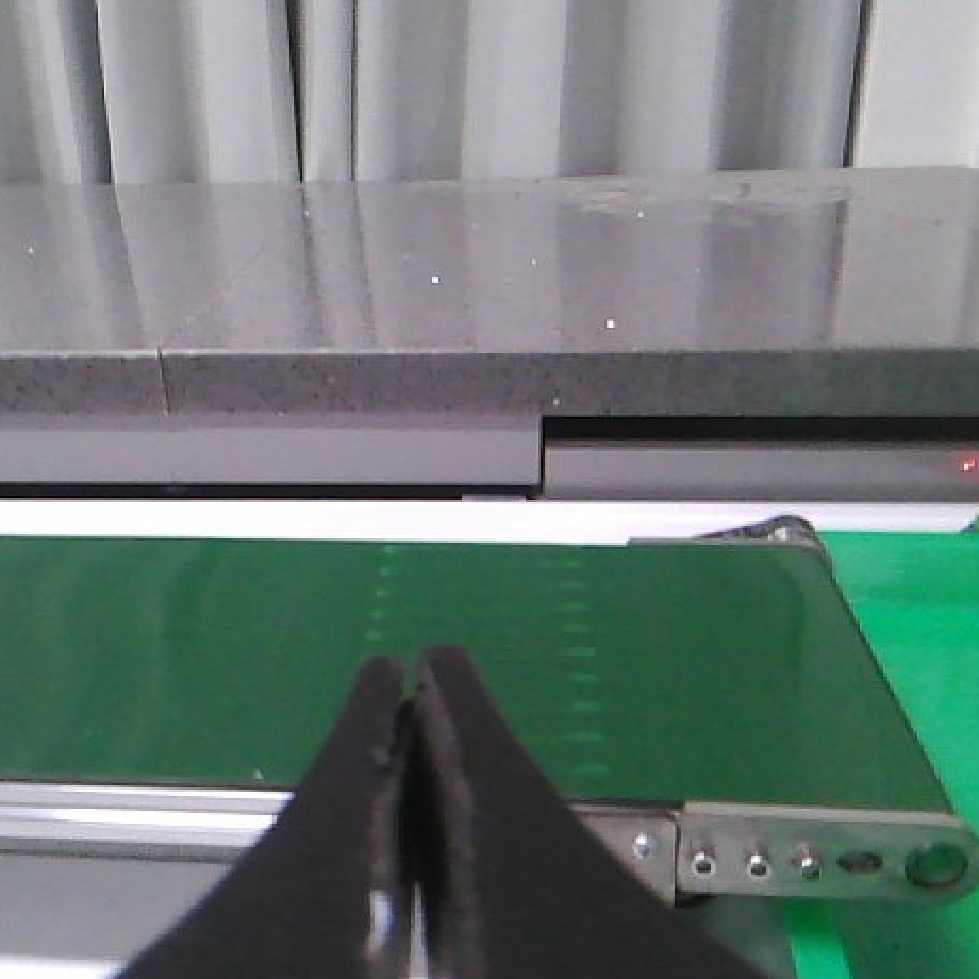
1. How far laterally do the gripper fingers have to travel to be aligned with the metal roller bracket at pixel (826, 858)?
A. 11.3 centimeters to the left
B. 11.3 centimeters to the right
B.
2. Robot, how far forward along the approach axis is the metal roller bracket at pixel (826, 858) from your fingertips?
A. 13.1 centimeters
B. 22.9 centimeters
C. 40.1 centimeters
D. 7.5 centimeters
A.
